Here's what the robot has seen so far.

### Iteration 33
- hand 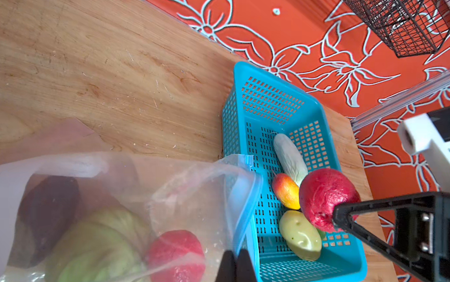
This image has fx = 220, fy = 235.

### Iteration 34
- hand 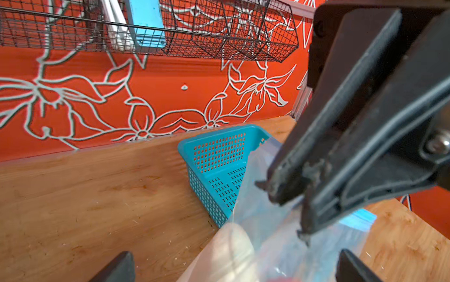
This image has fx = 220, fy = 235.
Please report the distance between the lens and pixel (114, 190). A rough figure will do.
49 cm
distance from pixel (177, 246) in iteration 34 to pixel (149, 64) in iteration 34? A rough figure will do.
40 cm
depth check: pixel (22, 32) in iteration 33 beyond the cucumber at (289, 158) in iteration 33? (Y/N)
N
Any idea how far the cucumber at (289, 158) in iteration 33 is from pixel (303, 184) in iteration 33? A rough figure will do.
25 cm
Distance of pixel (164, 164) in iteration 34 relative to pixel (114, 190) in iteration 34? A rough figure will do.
13 cm
